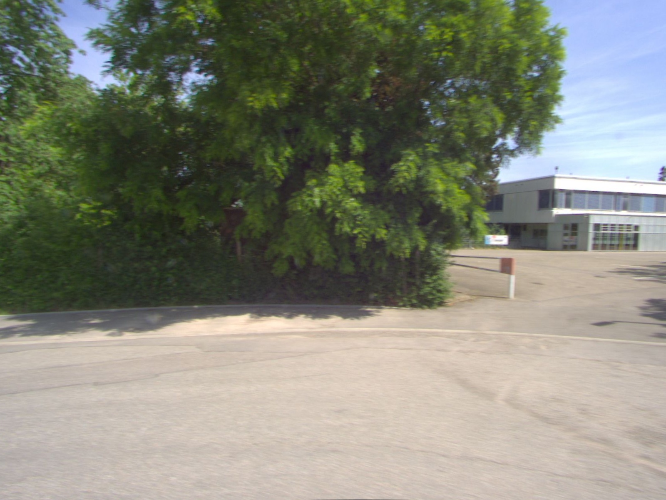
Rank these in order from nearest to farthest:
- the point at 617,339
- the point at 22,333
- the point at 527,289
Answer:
1. the point at 617,339
2. the point at 22,333
3. the point at 527,289

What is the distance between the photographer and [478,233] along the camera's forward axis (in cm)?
1125

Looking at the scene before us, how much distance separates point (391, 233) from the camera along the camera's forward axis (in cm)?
827

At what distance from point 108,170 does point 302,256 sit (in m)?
4.32

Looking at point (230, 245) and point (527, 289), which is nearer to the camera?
point (230, 245)

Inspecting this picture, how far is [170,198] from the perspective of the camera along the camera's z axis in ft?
34.1

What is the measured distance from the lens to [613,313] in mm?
8237

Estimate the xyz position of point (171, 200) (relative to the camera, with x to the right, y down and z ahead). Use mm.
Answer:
(-4039, -1194, 10543)

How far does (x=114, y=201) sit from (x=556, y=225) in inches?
1780

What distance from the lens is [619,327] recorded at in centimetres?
727

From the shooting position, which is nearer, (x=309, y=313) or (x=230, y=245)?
(x=309, y=313)

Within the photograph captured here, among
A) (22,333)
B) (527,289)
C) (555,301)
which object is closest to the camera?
(22,333)

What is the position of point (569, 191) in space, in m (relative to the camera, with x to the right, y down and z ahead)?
(26.67, -6.37, 44.63)

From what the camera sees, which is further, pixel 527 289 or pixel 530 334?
pixel 527 289

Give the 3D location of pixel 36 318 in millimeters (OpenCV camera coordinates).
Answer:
(-6078, 1366, 8800)

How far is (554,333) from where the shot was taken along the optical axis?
700 cm

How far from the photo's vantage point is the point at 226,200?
9.68 m

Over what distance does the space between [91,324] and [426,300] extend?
7084 millimetres

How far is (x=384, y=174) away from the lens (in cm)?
899

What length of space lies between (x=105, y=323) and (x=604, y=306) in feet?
35.1

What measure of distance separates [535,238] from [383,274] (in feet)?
144

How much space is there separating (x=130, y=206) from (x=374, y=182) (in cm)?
586

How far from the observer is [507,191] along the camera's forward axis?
52.0 meters
